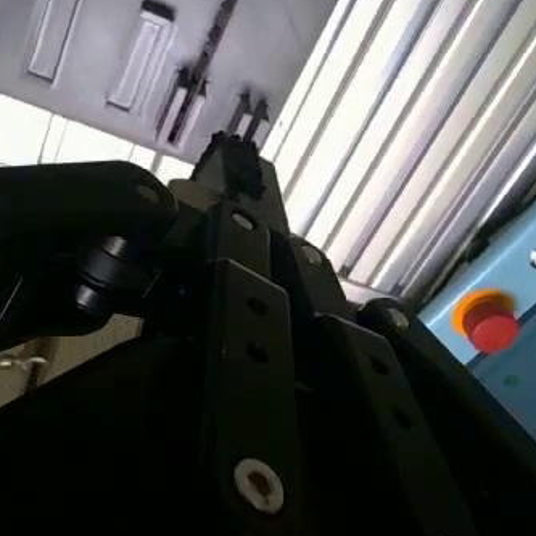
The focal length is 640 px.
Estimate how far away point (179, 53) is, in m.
0.33
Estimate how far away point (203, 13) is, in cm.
31.9
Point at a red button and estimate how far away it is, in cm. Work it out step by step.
Position in the image: (491, 324)
Edges: (474, 305), (506, 348)
Apparent span = sqrt((506 - 474)^2 + (348 - 305)^2) = 54 px
Real span: about 3.1 cm
Depth = focal length * real span / apparent span = 640 * 3.1 / 54 = 36.7 cm
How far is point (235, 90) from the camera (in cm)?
34.0
